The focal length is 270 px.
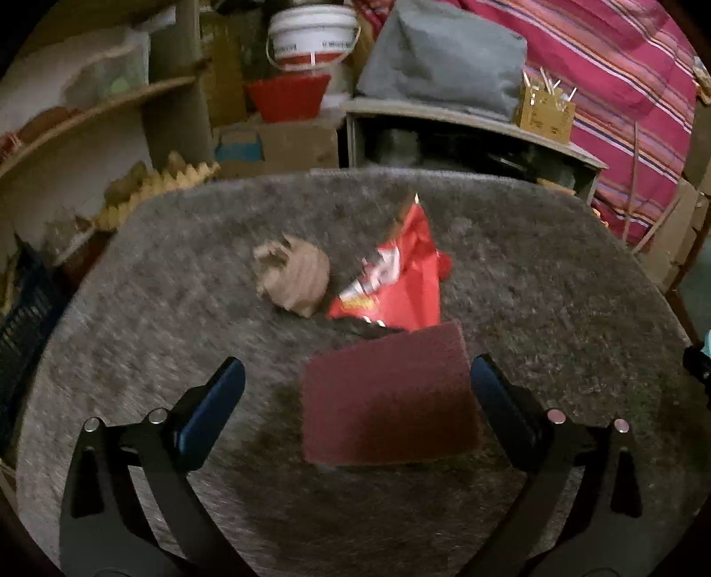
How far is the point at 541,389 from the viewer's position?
0.446 ft

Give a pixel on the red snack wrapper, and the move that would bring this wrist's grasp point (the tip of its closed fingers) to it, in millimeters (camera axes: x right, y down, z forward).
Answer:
(395, 279), offset (24, -37, 30)

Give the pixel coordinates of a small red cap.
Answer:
(444, 268)

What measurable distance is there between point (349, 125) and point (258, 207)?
49.0cm

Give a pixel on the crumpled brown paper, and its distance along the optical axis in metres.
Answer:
[291,275], 0.169 metres

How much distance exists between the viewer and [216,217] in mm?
272

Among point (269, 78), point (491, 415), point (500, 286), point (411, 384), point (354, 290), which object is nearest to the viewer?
point (491, 415)

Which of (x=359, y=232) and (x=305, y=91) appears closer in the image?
(x=359, y=232)

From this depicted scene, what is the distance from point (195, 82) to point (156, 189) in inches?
11.45

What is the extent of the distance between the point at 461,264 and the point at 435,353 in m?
0.135

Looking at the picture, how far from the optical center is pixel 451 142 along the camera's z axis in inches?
29.05

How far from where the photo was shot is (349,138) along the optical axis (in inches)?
25.98

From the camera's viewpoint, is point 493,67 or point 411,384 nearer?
point 411,384

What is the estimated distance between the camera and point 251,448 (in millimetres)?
119

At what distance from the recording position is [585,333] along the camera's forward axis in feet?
0.531

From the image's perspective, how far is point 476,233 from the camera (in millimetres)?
257

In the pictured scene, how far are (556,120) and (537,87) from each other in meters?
0.105

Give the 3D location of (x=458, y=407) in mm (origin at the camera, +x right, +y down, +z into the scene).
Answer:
(41, 49, 96)

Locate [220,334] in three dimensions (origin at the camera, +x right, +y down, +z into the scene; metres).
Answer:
(-0.093, 0.036, 0.171)

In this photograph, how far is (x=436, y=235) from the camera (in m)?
0.252
